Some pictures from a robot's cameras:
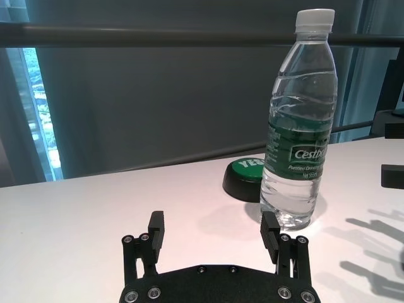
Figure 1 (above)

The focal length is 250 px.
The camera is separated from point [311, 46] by 22.1 cm.
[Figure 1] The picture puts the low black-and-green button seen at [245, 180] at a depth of 32.9 cm.
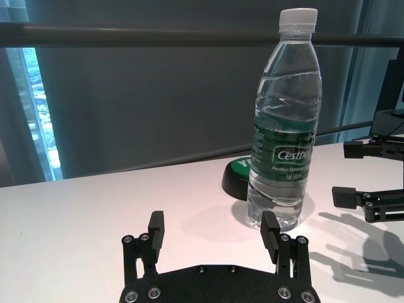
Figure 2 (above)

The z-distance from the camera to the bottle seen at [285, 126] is 23.3 cm.
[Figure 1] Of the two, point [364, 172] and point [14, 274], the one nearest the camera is point [14, 274].
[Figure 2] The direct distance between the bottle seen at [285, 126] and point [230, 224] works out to 13.5 cm.
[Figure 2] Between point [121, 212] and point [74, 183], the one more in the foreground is point [121, 212].
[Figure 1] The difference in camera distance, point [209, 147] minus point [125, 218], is 56.7 cm.
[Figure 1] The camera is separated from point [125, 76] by 76.1 cm.
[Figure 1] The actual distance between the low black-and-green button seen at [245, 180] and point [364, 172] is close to 23.9 cm.
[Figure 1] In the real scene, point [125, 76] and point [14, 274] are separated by 63.6 cm, point to point.
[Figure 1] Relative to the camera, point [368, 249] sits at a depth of 25.5 cm.
